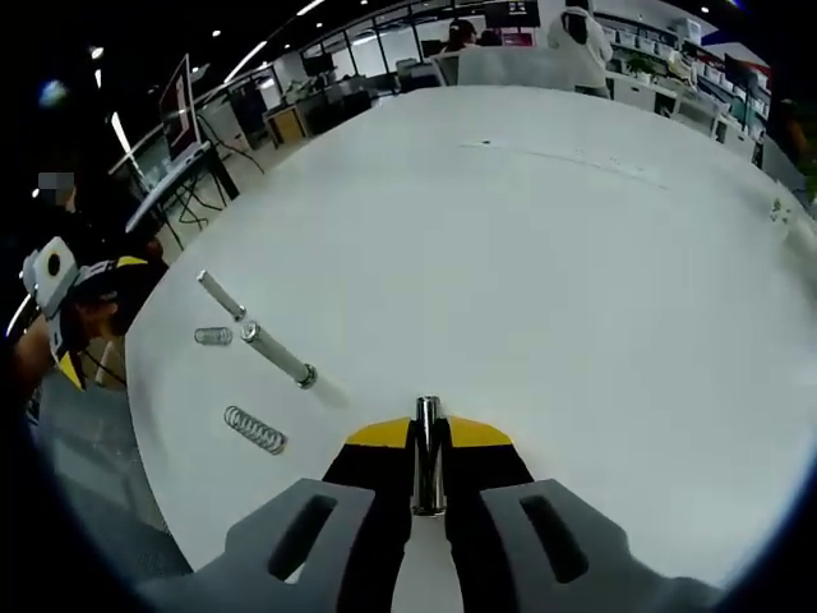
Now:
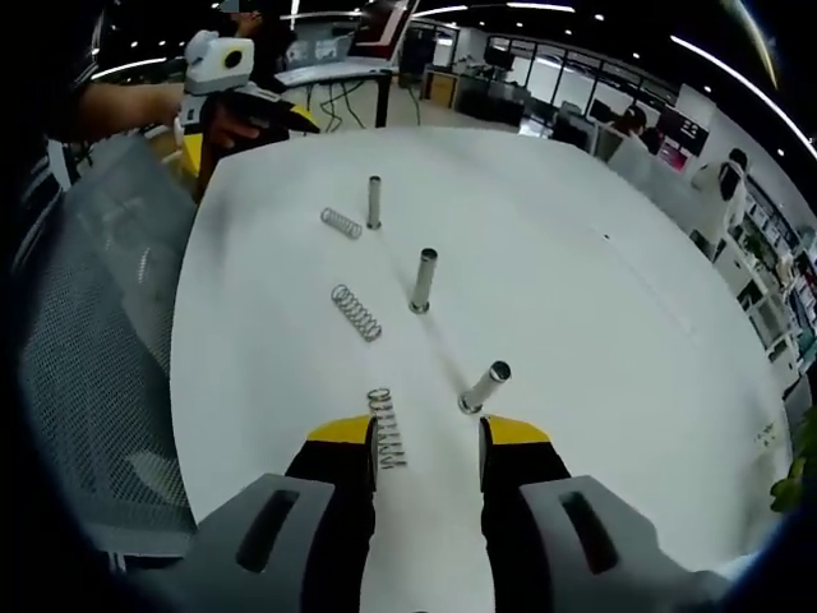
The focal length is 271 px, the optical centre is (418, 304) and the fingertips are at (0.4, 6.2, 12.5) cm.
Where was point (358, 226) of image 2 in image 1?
[224, 329]
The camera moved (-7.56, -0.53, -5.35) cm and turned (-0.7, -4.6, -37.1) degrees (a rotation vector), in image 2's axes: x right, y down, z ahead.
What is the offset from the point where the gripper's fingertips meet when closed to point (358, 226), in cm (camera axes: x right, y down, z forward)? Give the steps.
Same point in image 1: (224, 329)
Lens distortion: too large to triangulate
Estimated depth: about 26.6 cm
Right of the camera: about -6.2 cm
Down from the camera: about -8.0 cm
Offset = (right, down, depth) - fingertips = (-6.2, -8.0, 26.6) - (0.4, 6.2, 12.5) = (-6.6, -14.2, 14.1) cm
Between the fingers? no
